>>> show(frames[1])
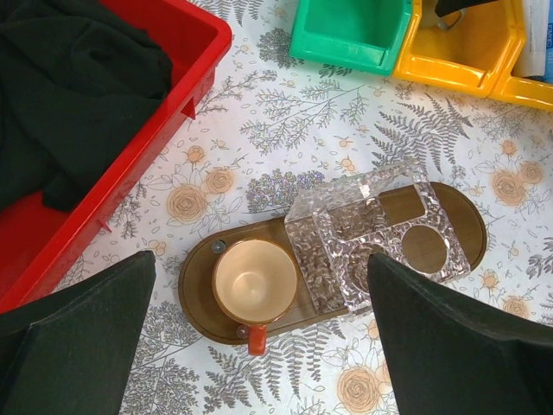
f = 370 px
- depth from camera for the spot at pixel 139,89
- about 34.5 centimeters
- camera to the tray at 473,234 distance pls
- about 37.5 centimeters
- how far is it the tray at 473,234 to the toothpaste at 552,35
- about 29.5 centimeters
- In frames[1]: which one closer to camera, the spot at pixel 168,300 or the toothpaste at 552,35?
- the spot at pixel 168,300
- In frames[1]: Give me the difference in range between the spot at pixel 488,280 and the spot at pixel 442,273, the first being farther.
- about 12.1 centimeters
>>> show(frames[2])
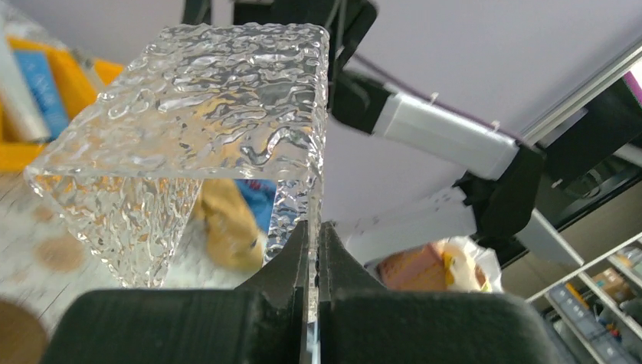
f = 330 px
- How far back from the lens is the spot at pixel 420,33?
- about 65.5 centimeters
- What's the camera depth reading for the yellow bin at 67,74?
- about 44.2 centimeters
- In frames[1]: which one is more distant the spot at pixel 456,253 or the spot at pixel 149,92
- the spot at pixel 149,92
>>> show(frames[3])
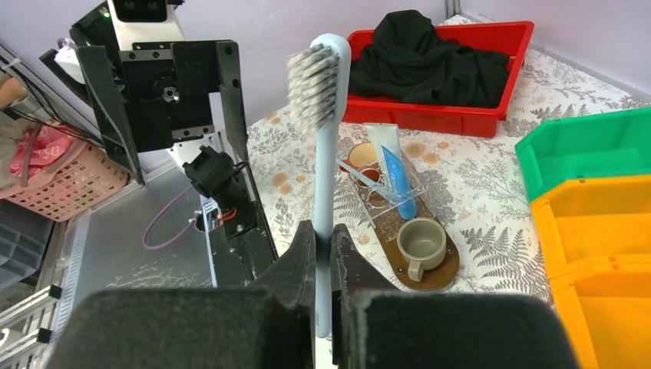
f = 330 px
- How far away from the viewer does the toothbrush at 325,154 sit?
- about 11.4 centimeters
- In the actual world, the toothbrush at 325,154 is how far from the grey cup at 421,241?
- about 42.1 centimeters
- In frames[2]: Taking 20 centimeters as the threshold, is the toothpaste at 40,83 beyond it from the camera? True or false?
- true
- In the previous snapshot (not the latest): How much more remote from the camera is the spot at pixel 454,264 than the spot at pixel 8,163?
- about 41.8 centimeters
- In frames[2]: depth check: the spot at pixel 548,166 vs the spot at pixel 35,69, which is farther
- the spot at pixel 548,166
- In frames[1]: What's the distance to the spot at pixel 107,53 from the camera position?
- about 33.0 centimeters
